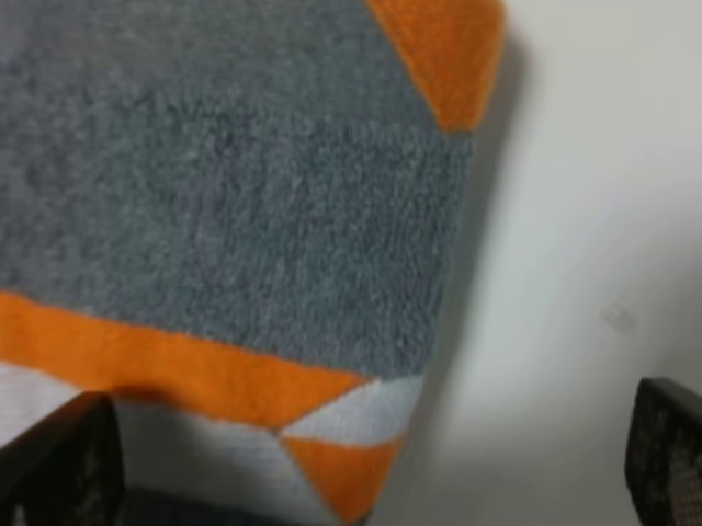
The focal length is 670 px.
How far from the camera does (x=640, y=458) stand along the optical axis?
11.2 centimetres

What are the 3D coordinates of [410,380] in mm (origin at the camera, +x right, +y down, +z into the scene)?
(11, 22, 126)

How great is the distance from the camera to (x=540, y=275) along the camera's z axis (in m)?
0.134

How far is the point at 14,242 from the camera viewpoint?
118mm

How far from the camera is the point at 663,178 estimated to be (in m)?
0.134

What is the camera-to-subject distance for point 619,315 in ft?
0.447

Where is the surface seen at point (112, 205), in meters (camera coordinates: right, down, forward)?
(-0.042, -0.010, 0.116)

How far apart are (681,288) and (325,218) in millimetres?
74

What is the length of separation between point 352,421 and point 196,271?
0.040m

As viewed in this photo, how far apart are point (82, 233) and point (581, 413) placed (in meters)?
0.105

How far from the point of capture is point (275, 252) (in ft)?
0.390

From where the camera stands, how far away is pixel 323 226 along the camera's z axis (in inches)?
4.63

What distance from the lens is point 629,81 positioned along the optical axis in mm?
132

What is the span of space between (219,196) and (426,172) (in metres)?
0.036

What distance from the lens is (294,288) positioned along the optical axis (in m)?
0.121

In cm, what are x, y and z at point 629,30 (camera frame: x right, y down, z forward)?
(5.3, -4.5, 12.9)

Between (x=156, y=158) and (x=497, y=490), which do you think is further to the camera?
(x=497, y=490)

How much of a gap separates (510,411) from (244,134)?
0.079m

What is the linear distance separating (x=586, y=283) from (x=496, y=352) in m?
0.023
